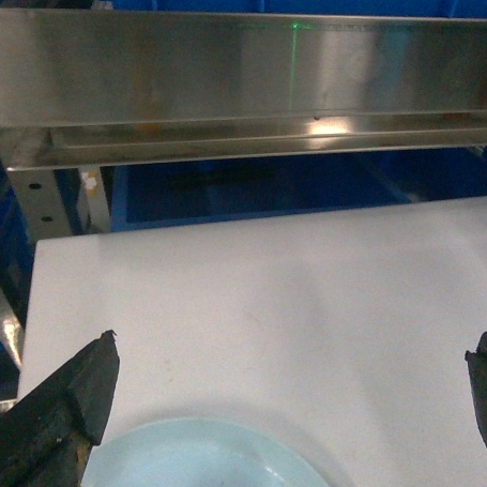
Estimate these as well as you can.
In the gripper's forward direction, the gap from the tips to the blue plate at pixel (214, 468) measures 0.077 meters.
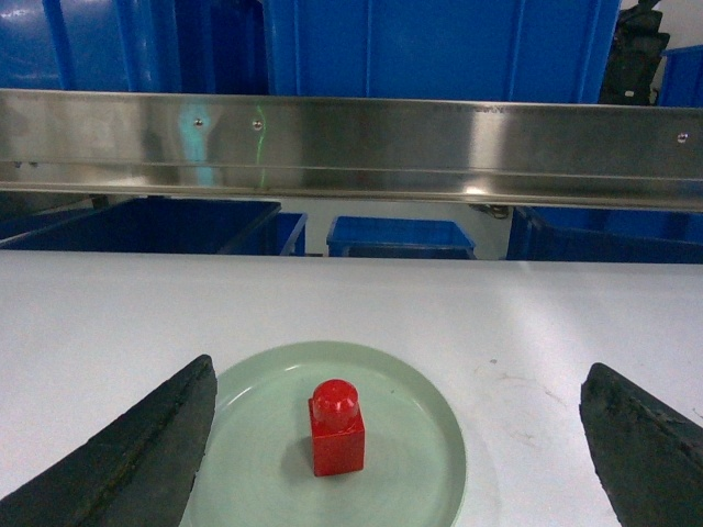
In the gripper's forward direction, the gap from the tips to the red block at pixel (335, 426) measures 0.095 meters.
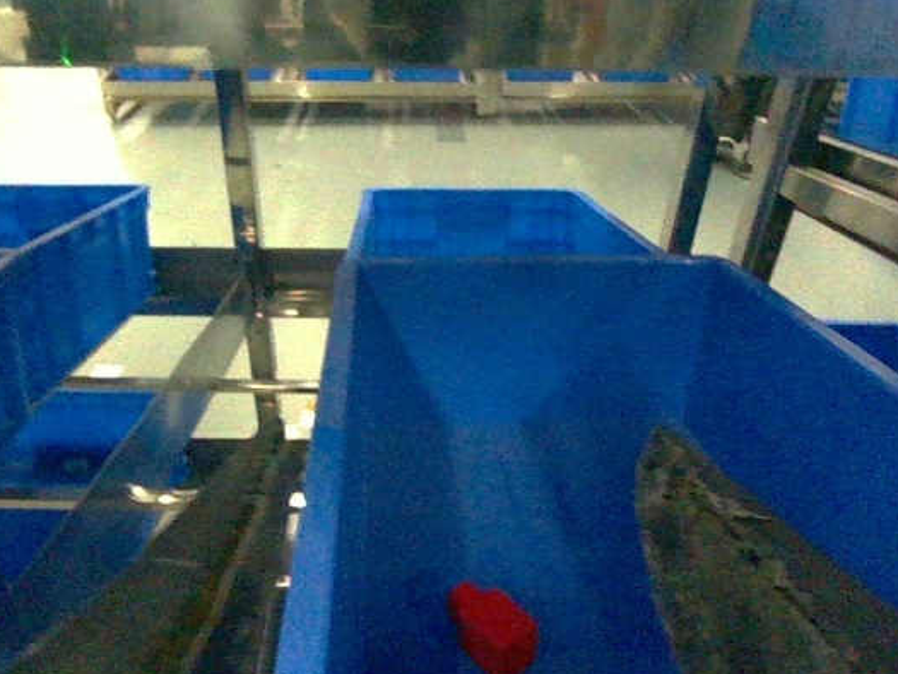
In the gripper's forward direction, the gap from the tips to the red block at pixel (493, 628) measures 0.172 meters.
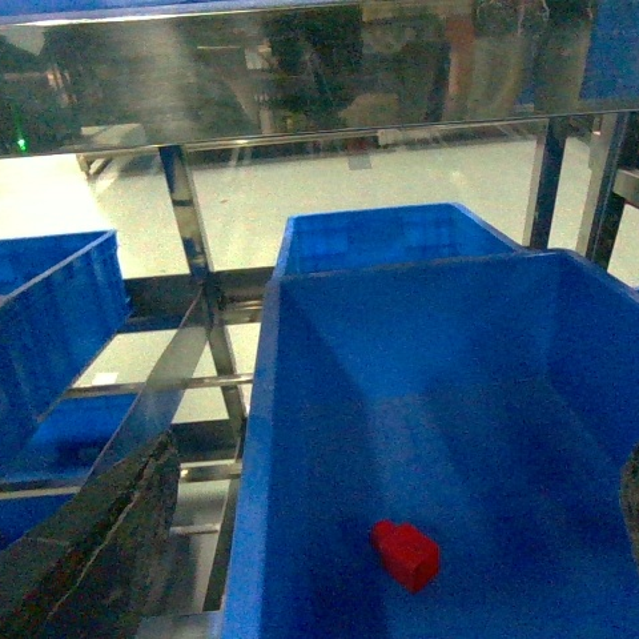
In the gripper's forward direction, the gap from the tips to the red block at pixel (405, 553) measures 0.194 meters.
